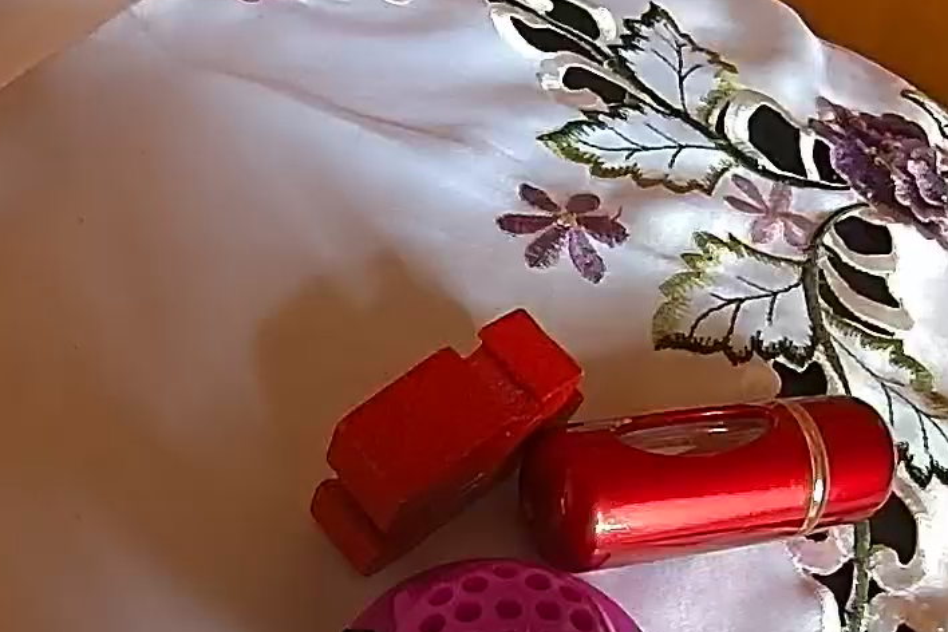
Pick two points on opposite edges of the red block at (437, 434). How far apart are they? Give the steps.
Actual span ≈ 4.8 cm
Opposite edges: (322, 528), (553, 341)
Apparent span = √((553 − 322)² + (528 − 341)²) = 297 px
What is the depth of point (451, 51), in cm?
20.7
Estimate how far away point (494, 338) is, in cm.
12.7
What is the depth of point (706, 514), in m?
0.132
